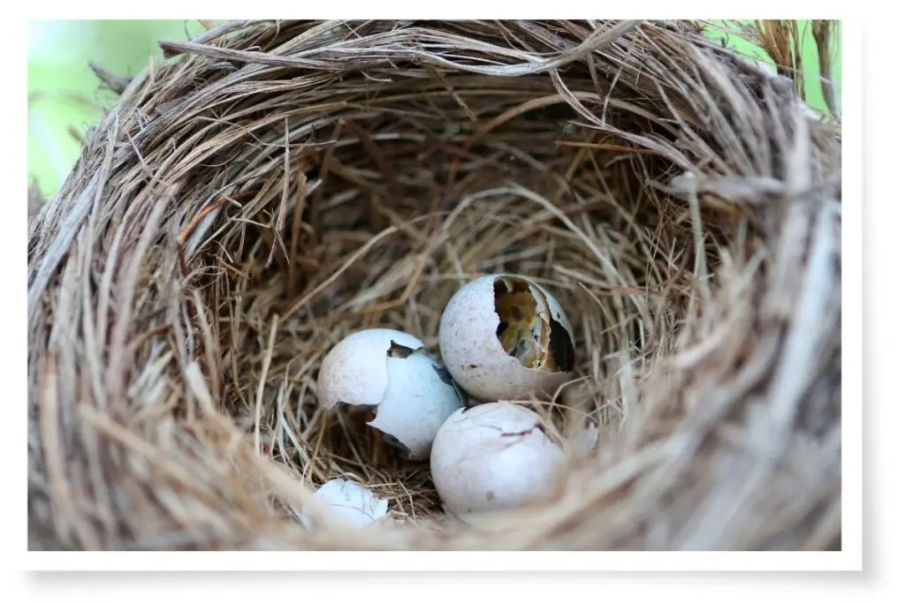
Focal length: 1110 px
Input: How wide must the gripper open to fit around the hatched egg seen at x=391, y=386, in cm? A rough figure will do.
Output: 2 cm
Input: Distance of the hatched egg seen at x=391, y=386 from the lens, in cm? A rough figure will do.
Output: 15 cm
